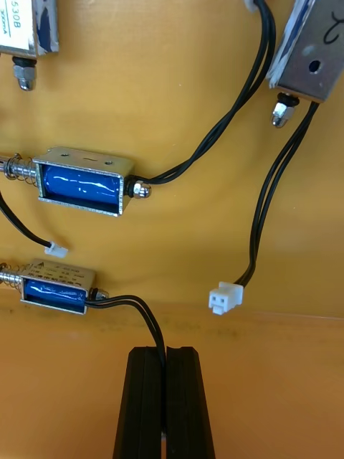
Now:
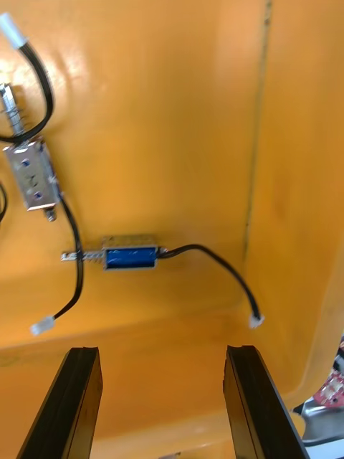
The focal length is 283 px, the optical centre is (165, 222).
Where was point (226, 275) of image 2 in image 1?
out of view
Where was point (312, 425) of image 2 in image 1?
out of view
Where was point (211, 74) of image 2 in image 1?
out of view
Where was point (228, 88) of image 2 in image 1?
out of view
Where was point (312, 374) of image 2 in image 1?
out of view
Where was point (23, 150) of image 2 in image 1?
out of view
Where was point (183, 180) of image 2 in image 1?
out of view
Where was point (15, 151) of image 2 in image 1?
out of view
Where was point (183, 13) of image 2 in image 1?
out of view
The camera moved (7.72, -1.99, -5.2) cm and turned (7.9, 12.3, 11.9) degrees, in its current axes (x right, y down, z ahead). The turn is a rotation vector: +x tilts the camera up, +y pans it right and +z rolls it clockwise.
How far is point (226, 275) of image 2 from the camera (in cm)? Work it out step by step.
Same point in image 1: out of view, so can't triangulate
Depth ~ 19.2 cm
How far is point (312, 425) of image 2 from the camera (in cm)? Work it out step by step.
Same point in image 1: out of view, so can't triangulate
Depth ~ 27.3 cm
